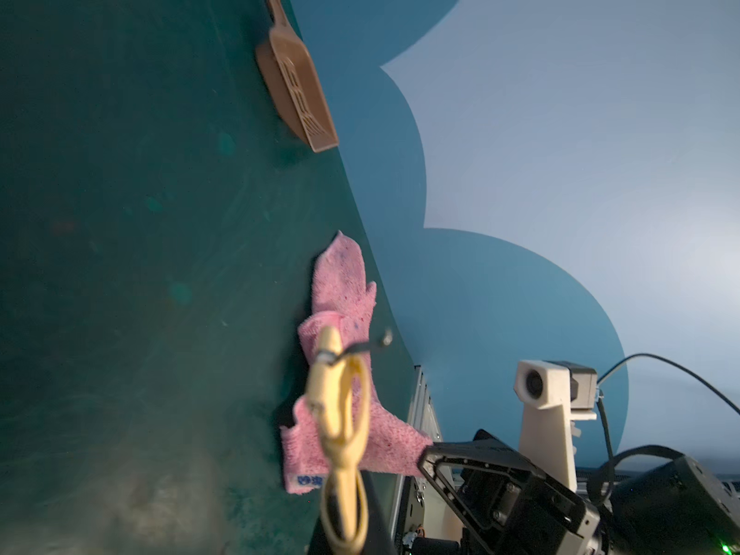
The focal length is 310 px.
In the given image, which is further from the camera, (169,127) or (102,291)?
(169,127)

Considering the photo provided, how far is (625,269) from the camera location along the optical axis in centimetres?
45.9

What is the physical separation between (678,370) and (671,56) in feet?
1.31

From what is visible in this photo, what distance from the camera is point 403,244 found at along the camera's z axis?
20.47 inches

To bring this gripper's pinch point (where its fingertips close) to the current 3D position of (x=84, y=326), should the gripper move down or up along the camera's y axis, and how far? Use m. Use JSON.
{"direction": "up", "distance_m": 0.039}

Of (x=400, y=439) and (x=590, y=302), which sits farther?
(x=590, y=302)

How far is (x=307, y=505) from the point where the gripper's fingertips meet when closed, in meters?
0.17

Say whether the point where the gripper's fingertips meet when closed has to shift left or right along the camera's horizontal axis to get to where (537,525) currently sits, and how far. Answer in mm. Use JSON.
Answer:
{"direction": "right", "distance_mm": 122}

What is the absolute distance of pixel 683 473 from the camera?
227 millimetres

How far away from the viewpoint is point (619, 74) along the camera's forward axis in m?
0.39

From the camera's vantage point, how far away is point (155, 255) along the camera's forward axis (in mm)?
157

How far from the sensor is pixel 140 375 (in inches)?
5.38

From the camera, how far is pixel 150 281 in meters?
0.15

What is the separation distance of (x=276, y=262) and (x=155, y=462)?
152mm

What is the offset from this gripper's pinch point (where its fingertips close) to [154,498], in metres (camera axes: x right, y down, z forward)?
(-0.093, 0.037, 0.038)

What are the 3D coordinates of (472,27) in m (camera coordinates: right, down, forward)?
(0.120, -0.277, 0.402)

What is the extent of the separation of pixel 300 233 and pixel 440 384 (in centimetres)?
44.6

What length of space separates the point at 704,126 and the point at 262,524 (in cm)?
57.1

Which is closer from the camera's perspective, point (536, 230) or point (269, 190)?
point (269, 190)

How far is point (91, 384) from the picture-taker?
0.12 meters

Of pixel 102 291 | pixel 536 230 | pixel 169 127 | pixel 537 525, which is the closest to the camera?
pixel 102 291

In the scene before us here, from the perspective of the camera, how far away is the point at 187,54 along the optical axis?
0.693 feet

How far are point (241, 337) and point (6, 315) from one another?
0.11 m

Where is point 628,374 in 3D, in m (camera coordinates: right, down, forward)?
(0.412, 0.146, 0.515)

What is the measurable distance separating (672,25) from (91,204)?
21.11 inches

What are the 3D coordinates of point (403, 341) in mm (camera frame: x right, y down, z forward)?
(61, 116, 590)

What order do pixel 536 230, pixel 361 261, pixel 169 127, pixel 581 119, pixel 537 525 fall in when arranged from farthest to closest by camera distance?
pixel 536 230, pixel 581 119, pixel 361 261, pixel 537 525, pixel 169 127
